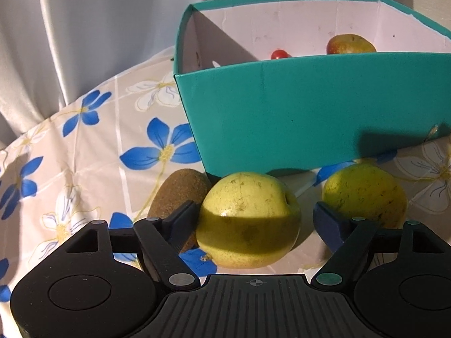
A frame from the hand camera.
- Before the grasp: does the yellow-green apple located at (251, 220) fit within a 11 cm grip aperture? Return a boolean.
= true
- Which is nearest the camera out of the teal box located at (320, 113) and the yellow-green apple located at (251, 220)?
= yellow-green apple
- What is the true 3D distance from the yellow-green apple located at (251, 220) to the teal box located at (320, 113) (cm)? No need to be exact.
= 9
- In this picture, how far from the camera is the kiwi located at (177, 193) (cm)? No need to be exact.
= 17
